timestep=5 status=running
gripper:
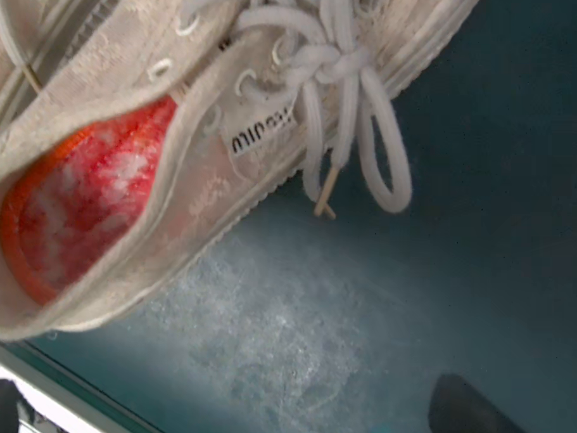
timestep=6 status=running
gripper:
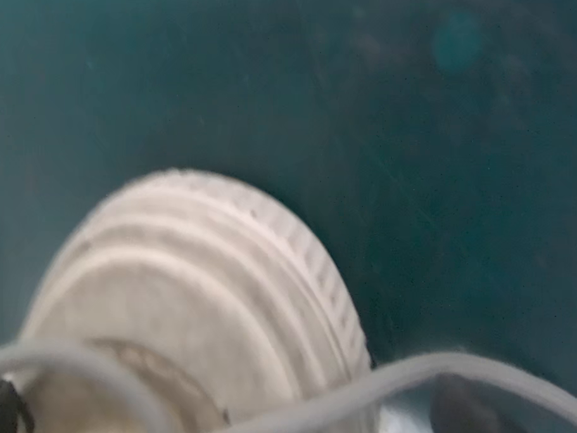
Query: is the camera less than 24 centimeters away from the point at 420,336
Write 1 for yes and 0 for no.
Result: 1
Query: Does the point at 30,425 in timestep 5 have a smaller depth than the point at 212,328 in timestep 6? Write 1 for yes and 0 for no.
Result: 0
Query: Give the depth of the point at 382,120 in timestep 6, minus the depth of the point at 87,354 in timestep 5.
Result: -8.0 centimeters
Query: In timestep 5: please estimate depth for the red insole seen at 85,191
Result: Approximately 12.6 centimeters
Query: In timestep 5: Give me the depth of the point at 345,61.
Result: Approximately 12.0 centimeters
